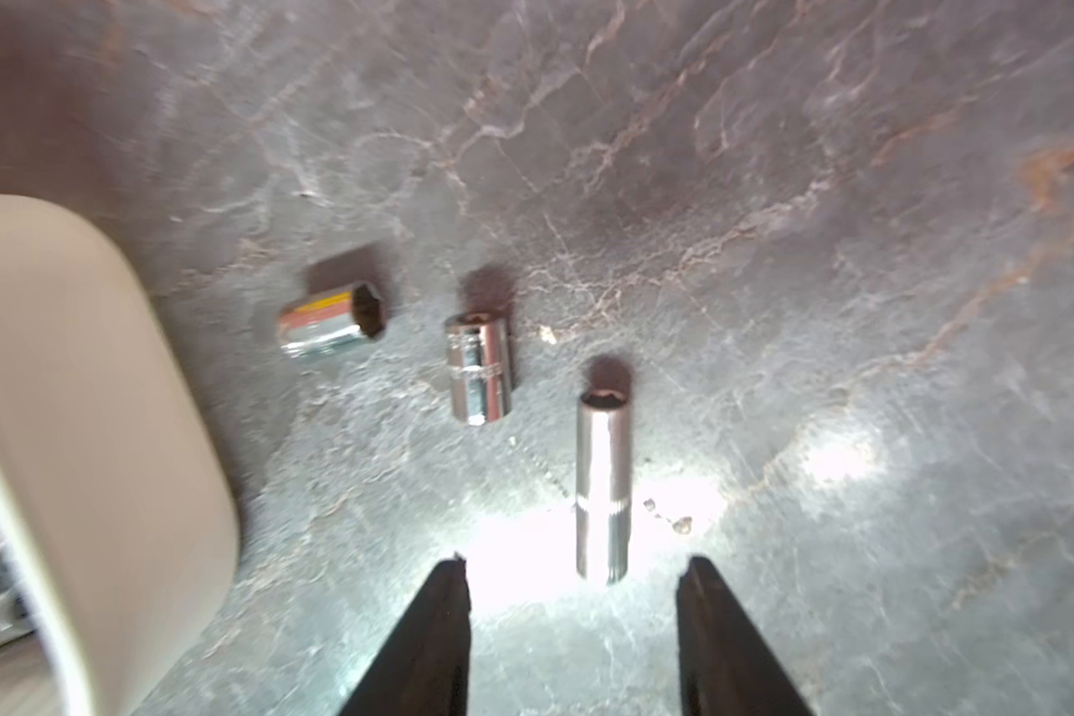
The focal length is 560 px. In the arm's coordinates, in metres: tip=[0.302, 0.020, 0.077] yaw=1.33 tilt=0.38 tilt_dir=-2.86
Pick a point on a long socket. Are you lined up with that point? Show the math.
Long socket: at (603, 486)
Where the gripper would land: (609, 450)
Error right in the picture ≈ -0.002 m
Error up in the picture ≈ -0.010 m
Picture right, in the arm's axes = (cos(yaw), sin(yaw)) = (cos(1.33), sin(1.33)) = (0.238, 0.971)
Picture up, in the arm's axes = (-sin(yaw), cos(yaw)) = (-0.971, 0.238)
Move = error right × picture right + error up × picture up = -0.002 × (0.238, 0.971) + (-0.010) × (-0.971, 0.238) = (0.009, -0.004) m
Goal = tip + move = (0.302, 0.020) + (0.009, -0.004) = (0.311, 0.016) m
Length of the move = √(0.009² + (-0.004)²) = 0.010 m
Lined up (within 0.02 m)? 0.010 < 0.02, so yes
